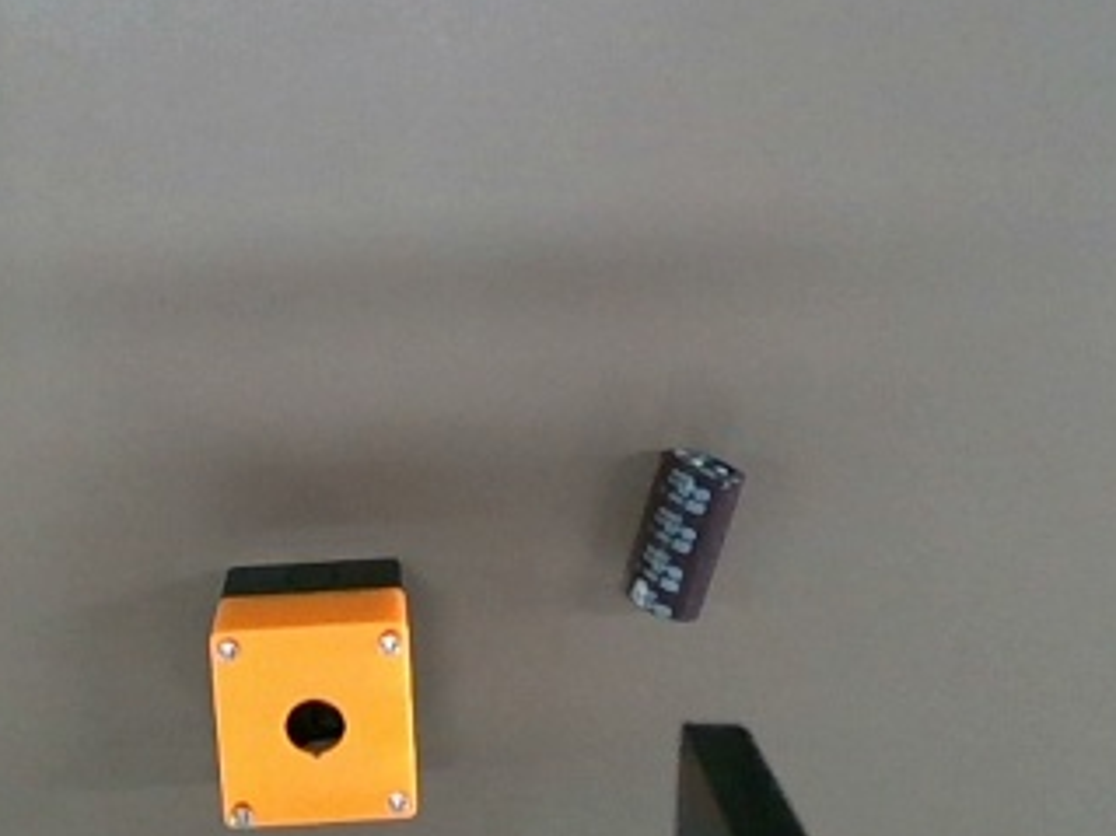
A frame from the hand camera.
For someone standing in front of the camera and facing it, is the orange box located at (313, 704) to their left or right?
Right
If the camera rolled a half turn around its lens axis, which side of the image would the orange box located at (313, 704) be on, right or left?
Right
